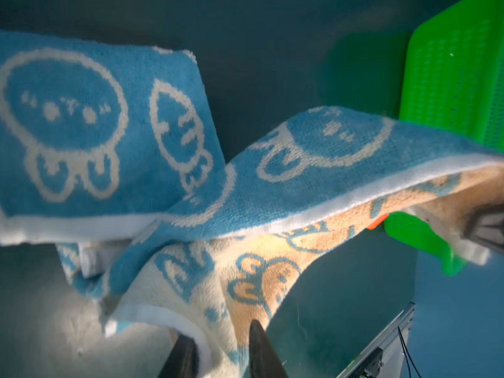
Prompt: With sorted(objs, key=lambda o: -o.x), would the green basket @ [466, 70] appear after or before a detection at the image's centre column?
Response: Before.

Prompt: In which direction, right or left, would the green basket @ [466, 70] travel across the frame if it were brought toward the middle?
Response: Left.

